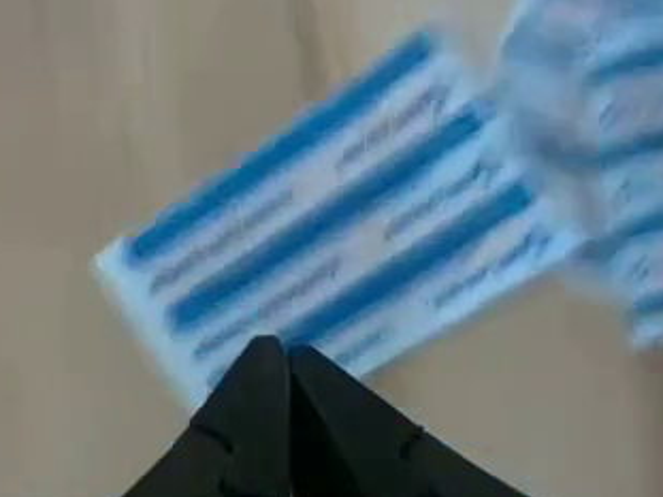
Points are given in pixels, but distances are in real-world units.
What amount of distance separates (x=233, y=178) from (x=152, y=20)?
0.039 meters

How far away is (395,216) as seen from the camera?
150 millimetres

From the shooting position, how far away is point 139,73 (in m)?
0.149

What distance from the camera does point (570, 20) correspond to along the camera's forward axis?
0.145 metres

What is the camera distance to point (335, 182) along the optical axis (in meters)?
0.149

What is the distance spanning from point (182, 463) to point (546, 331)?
0.103 metres

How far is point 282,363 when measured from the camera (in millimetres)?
97

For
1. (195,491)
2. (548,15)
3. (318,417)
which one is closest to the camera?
(195,491)

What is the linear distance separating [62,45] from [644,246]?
13.1 centimetres

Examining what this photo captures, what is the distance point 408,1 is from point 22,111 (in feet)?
0.292

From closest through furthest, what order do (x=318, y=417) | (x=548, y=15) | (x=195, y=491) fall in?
(x=195, y=491) < (x=318, y=417) < (x=548, y=15)

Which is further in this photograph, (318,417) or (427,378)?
(427,378)

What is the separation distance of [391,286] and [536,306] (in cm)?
3.0

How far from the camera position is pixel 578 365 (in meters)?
0.151

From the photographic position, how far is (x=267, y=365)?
96 millimetres

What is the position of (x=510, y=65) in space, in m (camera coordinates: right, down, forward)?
(0.035, -0.037, 0.146)

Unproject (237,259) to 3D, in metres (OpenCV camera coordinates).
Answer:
(-0.021, 0.002, 0.152)

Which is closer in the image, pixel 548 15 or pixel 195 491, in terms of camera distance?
pixel 195 491

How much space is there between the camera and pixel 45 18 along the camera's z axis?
149 millimetres

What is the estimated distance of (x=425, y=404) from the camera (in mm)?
153

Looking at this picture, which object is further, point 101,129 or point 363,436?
point 101,129

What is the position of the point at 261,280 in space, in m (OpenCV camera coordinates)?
(-0.016, 0.007, 0.152)
